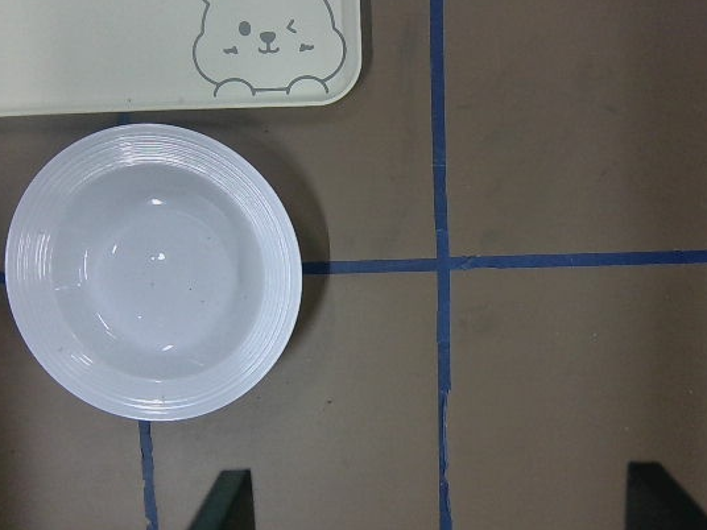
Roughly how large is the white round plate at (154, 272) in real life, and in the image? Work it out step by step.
Real span ~ 22.1 cm
Opposite edges: (46, 165), (260, 379)
Apparent span = sqrt((260 - 46)**2 + (379 - 165)**2) = 303 px
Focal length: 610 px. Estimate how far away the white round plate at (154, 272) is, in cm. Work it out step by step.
Distance from the camera = focal length * real span / apparent span = 610 * 22.1 / 303 = 44.5 cm
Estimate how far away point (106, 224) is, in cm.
46.9
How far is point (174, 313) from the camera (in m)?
0.483
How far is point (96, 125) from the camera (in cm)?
47.3
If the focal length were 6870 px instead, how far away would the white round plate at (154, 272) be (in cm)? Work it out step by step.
Distance from the camera = focal length * real span / apparent span = 6870 * 22.1 / 303 = 501.1 cm
